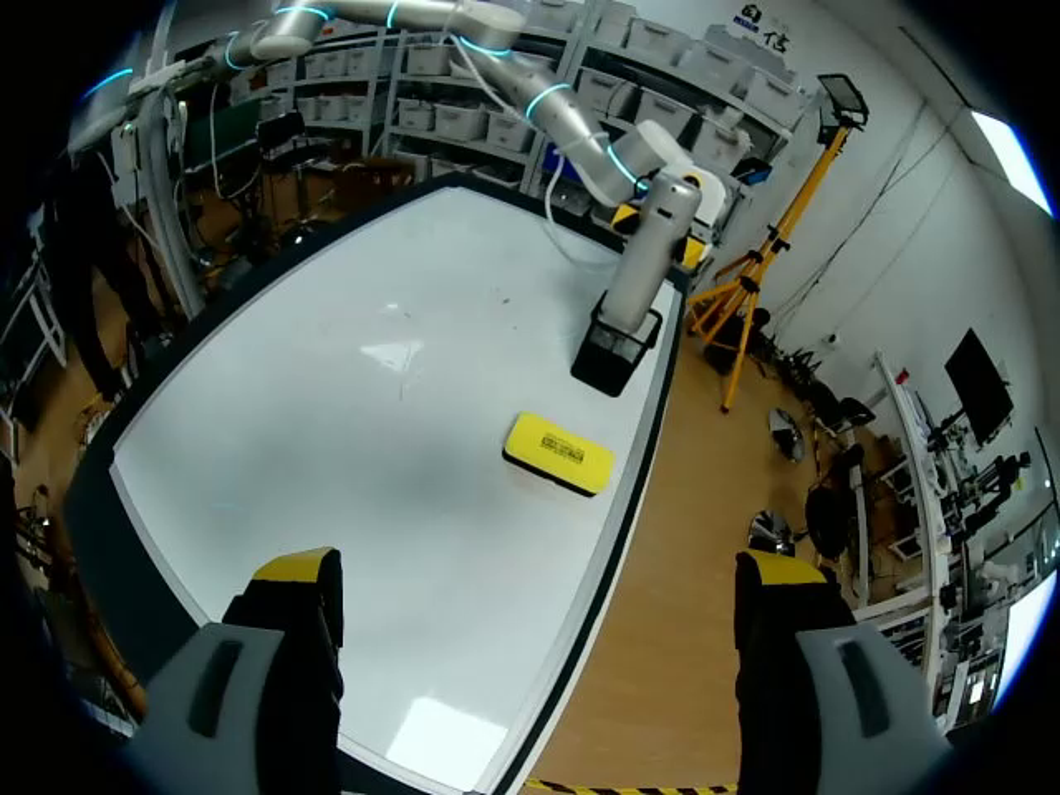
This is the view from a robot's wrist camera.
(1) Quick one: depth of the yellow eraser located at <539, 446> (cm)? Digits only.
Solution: 34.8
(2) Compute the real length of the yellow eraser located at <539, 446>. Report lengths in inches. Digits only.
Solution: 4.4
